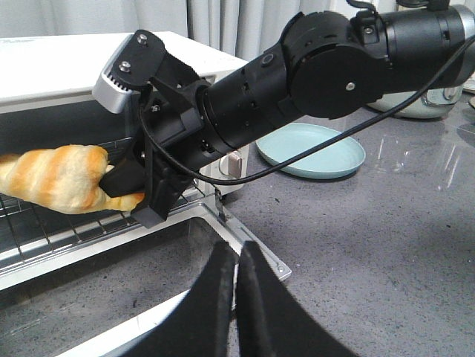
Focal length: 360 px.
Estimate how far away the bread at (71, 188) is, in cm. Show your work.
Physical span: about 6.4 cm
Opposite edges: (71, 145), (71, 213)
Apparent span = 213 - 145 = 68 px
Distance = focal length * physical span / apparent span = 360 * 6.4 / 68 = 33.9 cm
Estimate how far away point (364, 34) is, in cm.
23.0
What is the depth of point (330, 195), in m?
0.567
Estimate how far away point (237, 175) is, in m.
0.475
